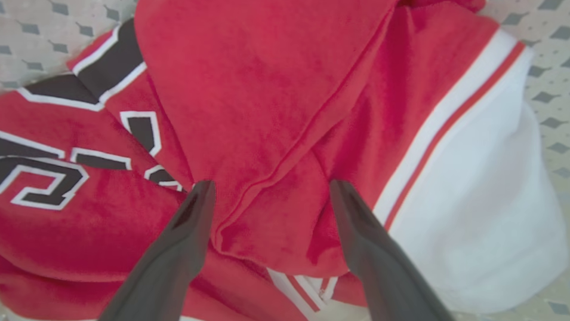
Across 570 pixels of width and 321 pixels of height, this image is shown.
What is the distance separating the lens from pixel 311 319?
16.5cm

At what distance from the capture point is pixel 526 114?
119 mm

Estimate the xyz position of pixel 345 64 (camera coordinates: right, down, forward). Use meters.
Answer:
(0.020, -0.032, 0.096)

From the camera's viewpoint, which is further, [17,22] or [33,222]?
[33,222]

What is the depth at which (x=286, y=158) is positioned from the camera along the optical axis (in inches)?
4.41

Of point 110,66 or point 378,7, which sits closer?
point 378,7

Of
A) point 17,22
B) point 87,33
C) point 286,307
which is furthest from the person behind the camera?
point 286,307

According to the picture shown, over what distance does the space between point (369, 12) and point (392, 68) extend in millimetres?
29

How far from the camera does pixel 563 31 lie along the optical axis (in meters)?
0.102

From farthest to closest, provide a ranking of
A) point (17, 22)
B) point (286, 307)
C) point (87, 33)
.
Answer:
point (286, 307) → point (87, 33) → point (17, 22)

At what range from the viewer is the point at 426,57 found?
0.362 feet

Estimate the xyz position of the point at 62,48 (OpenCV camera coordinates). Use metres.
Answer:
(-0.083, -0.042, 0.103)

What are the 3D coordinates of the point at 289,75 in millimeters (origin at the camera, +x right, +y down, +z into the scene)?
(1, -30, 103)

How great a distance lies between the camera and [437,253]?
14.1cm

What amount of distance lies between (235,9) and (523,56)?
10.7cm

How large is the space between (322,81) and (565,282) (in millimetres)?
134

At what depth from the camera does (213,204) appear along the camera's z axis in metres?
0.100

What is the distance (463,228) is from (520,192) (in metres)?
0.028

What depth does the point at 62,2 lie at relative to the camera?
0.276 feet

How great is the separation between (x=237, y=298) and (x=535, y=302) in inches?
5.18

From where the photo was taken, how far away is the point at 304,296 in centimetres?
16.0

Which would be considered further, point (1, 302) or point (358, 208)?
point (1, 302)

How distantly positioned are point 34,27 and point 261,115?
7.9 cm
